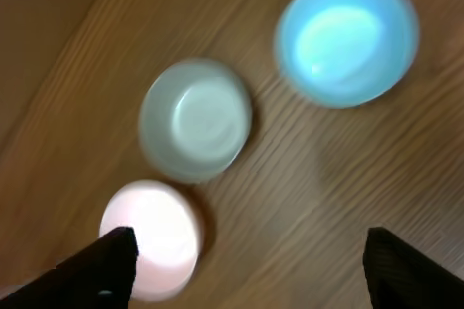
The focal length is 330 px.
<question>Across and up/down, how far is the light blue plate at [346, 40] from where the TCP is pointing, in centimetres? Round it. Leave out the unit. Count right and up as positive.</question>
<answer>[10, 1]</answer>
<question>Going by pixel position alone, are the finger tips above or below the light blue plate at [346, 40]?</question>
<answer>below</answer>
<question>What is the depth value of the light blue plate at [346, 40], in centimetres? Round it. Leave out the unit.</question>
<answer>33</answer>
